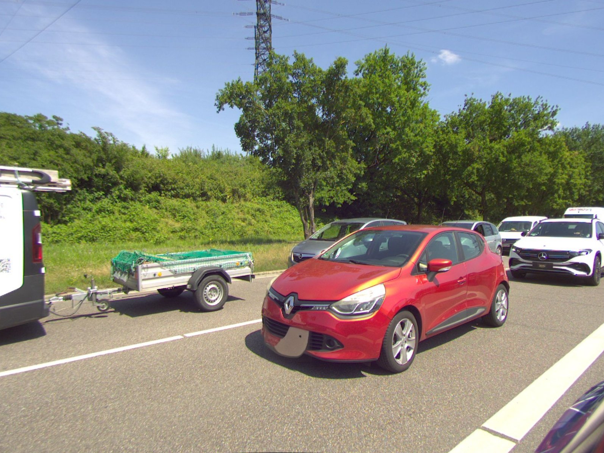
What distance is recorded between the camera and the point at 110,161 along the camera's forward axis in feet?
62.7

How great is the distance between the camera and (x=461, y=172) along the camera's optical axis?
2638 cm

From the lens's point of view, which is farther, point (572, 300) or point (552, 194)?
point (552, 194)

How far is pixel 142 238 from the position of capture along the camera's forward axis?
661 inches

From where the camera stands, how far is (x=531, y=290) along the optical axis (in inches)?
331

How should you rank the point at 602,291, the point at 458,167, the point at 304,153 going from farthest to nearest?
the point at 458,167 > the point at 304,153 > the point at 602,291

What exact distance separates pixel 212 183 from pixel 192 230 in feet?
21.8

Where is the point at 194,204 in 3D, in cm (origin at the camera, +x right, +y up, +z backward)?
(-678, 134, -2314)

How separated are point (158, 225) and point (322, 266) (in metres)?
15.9

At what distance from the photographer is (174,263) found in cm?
600

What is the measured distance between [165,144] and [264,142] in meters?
15.6

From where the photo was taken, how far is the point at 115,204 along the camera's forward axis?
18.6m

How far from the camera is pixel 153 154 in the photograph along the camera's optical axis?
26286 mm

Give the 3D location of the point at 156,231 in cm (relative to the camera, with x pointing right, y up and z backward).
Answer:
(-711, -26, -1787)

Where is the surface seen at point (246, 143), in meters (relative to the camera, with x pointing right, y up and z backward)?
(-2.15, 3.07, -14.23)

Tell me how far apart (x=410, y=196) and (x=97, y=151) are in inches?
1174

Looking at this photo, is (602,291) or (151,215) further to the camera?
(151,215)

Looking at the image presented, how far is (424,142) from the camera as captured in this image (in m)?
25.9

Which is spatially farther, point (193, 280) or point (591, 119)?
point (591, 119)

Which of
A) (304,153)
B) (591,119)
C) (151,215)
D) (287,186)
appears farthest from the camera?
(591,119)

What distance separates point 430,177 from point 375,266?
31.5 meters

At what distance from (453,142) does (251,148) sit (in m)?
17.8

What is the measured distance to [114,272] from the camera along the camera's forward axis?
20.5 ft
